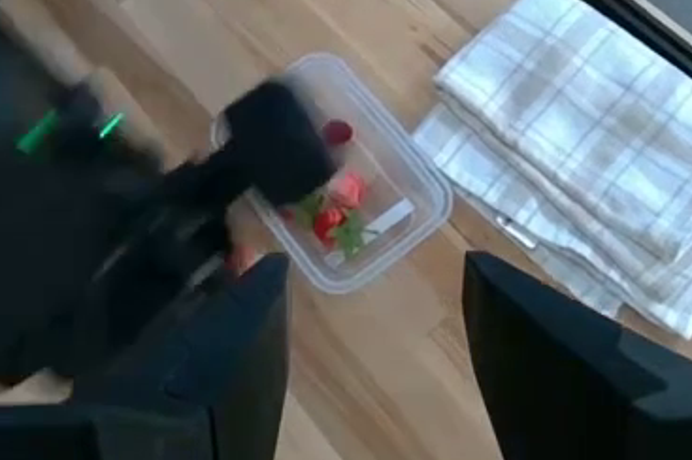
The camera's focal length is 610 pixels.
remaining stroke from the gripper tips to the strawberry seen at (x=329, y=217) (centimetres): 33.3
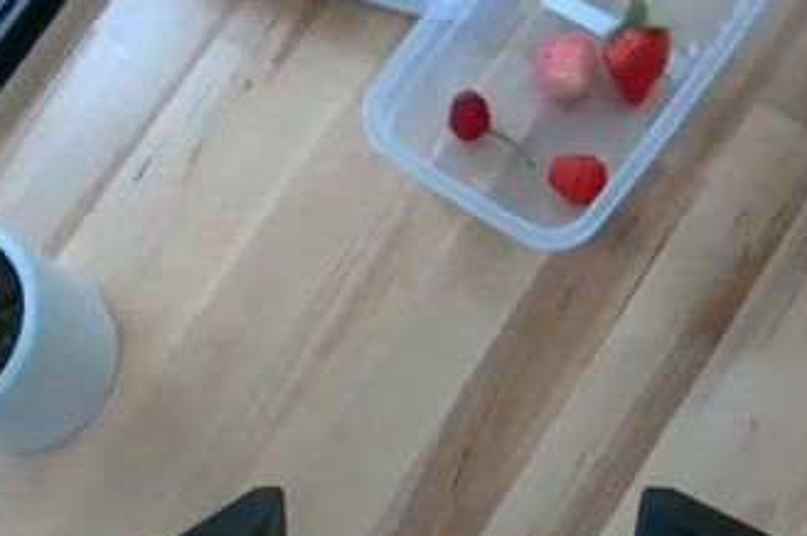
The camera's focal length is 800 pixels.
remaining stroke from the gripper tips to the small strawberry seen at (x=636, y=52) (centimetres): 30.5
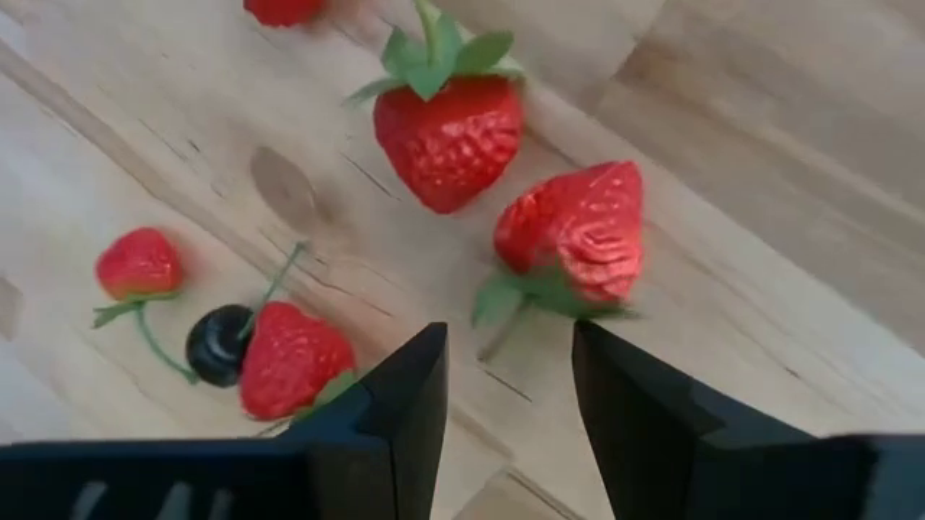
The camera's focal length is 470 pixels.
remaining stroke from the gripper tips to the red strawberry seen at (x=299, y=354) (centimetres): 1.4
